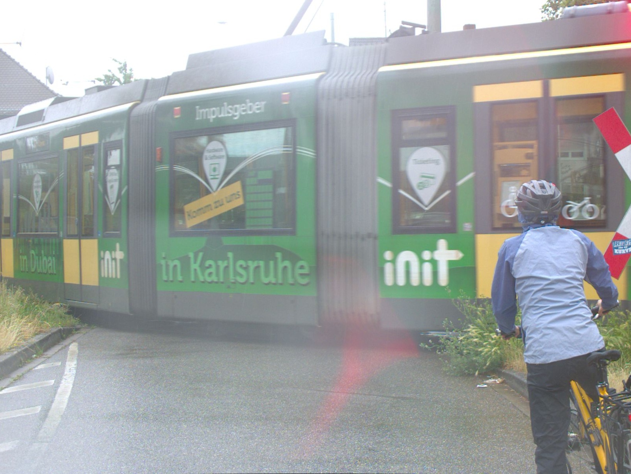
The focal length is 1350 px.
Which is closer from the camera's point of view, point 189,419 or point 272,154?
point 189,419

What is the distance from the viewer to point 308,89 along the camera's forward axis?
14.7m

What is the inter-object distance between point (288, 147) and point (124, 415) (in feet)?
18.3

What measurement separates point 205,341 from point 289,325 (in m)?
1.94

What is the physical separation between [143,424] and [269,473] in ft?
6.89

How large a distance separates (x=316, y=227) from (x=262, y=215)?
0.86 m

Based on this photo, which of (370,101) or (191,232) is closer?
(370,101)

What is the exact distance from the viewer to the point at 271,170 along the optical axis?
15283 mm

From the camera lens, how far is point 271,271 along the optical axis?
50.0ft

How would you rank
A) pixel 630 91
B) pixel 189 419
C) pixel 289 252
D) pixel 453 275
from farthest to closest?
pixel 289 252 → pixel 453 275 → pixel 630 91 → pixel 189 419

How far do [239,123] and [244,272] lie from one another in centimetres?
171

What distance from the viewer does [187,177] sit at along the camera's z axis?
16208 millimetres

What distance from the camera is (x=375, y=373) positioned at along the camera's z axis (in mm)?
12395

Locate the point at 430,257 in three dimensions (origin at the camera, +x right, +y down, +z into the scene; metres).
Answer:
(1.16, 0.21, 13.74)

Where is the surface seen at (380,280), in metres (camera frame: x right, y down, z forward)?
(0.68, 0.44, 14.07)

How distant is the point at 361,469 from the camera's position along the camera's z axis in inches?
319

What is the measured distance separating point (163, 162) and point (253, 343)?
2.69m

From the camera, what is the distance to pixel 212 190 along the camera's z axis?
52.5 feet

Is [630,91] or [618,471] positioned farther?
[630,91]

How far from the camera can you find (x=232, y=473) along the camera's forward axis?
796cm

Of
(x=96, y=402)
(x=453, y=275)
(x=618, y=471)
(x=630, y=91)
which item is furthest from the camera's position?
(x=453, y=275)

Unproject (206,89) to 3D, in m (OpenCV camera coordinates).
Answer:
(-1.33, -1.78, 16.38)

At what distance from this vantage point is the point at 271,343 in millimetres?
15620
